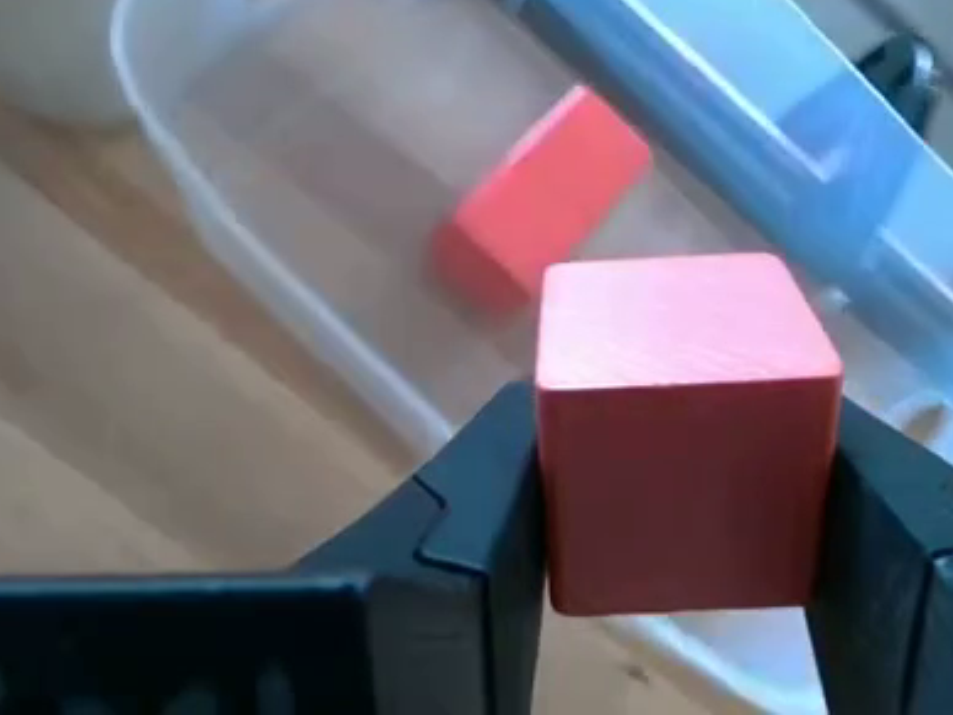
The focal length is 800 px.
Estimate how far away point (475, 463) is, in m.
0.08
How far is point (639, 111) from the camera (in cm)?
26.7
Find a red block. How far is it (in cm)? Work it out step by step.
Location: (541, 197)
Edge pixels: (453, 295), (619, 121)
Size in the image = √((619 − 453)² + (295 − 121)²) = 240 px
Physical size ≈ 6.9 cm
Distance from the camera = focal length × physical size / size in the image = 800 × 6.9 / 240 = 23.0 cm
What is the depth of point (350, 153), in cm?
22.8
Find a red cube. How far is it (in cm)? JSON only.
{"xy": [686, 428], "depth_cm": 7.8}
